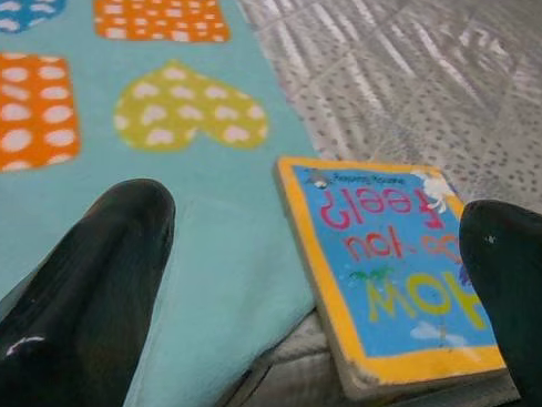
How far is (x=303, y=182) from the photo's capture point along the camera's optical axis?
0.335 m

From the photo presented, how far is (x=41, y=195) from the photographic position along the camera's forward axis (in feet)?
0.906

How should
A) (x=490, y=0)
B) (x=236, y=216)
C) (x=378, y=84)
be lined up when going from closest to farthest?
(x=236, y=216) → (x=378, y=84) → (x=490, y=0)

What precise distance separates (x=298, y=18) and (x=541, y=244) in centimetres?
52.3

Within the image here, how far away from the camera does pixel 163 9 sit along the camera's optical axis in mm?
469

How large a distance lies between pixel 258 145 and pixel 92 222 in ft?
0.936

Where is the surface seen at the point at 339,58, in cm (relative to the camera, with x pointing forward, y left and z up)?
(49.8, -7.8, 16.3)

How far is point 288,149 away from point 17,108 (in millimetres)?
200

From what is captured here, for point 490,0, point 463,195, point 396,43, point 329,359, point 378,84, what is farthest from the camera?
point 490,0

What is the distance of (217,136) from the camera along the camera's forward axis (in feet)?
1.166

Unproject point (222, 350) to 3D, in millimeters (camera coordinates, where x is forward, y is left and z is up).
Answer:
(224, 23, -71)

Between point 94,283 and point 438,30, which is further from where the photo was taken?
point 438,30

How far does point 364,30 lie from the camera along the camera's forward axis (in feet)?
1.856

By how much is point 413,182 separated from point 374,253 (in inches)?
3.95

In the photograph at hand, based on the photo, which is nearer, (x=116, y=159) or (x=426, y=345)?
(x=426, y=345)

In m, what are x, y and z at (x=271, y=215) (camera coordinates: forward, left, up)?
(0.307, -0.001, -0.008)

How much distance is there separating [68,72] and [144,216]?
33.0 cm

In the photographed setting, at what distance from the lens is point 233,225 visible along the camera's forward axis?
290 mm

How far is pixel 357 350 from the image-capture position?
24.3 cm

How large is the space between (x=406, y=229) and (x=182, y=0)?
352mm

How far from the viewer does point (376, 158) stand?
0.397 meters

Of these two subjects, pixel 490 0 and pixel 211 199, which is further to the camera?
pixel 490 0

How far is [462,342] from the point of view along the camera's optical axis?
26.6 cm
